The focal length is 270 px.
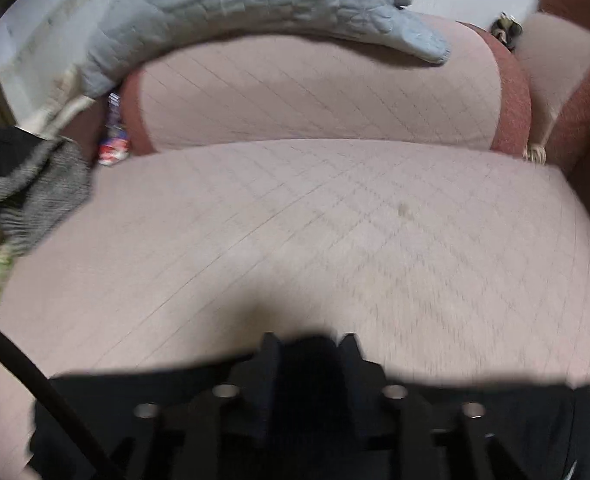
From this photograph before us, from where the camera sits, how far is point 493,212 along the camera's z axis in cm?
27.2

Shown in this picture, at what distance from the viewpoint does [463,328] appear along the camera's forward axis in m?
0.191

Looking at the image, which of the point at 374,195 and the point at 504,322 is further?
the point at 374,195

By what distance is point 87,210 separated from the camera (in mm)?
370

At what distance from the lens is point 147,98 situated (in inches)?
15.19

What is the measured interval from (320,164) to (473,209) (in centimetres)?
21.1

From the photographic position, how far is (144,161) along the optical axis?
0.446 meters

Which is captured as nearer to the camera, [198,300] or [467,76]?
[198,300]

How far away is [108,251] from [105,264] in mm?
23

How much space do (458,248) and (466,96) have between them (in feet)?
0.827

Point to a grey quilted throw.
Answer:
(247, 12)

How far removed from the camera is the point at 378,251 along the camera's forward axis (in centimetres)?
25.2

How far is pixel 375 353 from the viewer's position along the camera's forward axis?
0.191 meters

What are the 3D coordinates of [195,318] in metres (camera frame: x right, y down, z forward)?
(-0.092, 0.071, 0.226)

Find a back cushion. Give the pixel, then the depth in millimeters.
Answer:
(320, 94), 352 millimeters

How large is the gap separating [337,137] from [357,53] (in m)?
0.142

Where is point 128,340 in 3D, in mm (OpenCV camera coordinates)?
(-169, 95, 217)

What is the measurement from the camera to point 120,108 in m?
0.409

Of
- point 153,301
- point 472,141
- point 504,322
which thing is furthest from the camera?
point 472,141
